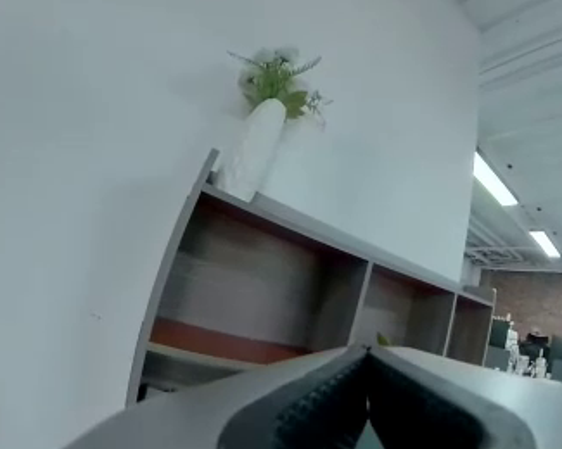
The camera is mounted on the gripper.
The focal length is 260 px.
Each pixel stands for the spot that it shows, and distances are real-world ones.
Query: What is the distance between the spot at pixel 466,118 and the spot at pixel 182,320, measured point to point?
Result: 46.3 in
Query: Estimate the camera's range to the spot at pixel 445,38.
Result: 33.3 in
Query: Between the spot at pixel 543,235 and the spot at pixel 481,168, how far is it?
Result: 71.6 in
